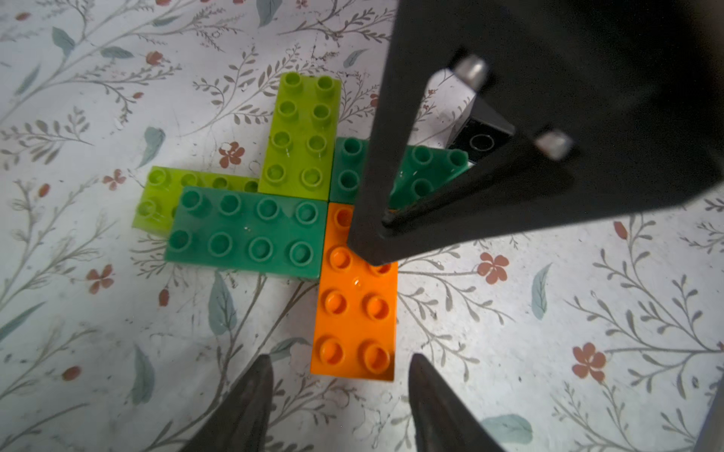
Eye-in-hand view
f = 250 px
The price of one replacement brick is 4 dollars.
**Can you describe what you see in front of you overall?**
Several toy building bricks in green shades and orange are arranged together on a pale surface with a floral and leafy print. A large dark mechanical part reaches in from the upper right, over some of the bricks. Two blurry dark fingertips show at the bottom edge.

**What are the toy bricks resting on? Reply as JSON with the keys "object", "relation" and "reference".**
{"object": "toy bricks", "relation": "on", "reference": "pale surface with a floral print"}

**Hey, how wide's the lime green brick @ (302, 133)? No need to be exact.**
The lime green brick @ (302, 133): about 3 cm.

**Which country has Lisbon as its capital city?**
Lisbon is the capital of Portugal.

**If I'm looking through this camera, how far away is the dark green brick @ (242, 234)? No need to be exact.**
That's 11 cm.

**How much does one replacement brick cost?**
One replacement brick costs 4 dollars.

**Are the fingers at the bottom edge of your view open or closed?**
They are open, with a gap between the two fingertips.

